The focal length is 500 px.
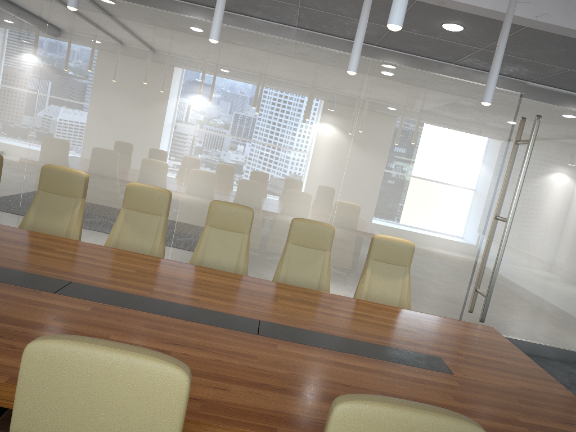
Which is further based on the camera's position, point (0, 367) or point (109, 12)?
point (109, 12)

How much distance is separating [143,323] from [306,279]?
218 centimetres

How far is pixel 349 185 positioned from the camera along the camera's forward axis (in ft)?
21.2

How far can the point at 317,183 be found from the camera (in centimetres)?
646

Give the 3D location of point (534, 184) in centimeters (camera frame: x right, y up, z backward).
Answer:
(324, 41, -655)

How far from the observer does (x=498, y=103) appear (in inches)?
251

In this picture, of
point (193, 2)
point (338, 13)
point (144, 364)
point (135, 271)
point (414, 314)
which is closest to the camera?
point (144, 364)

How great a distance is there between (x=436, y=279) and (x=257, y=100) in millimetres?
3324

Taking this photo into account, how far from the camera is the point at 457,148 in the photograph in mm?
6435

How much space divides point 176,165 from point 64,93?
5.39 ft

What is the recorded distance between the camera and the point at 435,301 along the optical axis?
6.70 m

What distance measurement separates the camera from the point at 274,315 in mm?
3387

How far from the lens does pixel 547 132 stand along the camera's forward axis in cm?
646

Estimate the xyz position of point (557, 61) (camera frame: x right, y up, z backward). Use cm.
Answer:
(281, 161, -520)

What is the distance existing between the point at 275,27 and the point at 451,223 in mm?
3377

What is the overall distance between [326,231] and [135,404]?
3561 mm

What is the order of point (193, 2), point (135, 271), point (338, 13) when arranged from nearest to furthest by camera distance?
1. point (135, 271)
2. point (338, 13)
3. point (193, 2)

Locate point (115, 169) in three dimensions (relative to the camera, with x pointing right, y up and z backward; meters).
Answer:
(-2.21, 0.59, -6.40)

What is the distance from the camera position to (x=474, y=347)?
3644mm

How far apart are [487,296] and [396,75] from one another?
10.1 feet

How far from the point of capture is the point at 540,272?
6.71 metres

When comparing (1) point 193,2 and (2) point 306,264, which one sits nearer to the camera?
(2) point 306,264

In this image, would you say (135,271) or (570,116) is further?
(570,116)
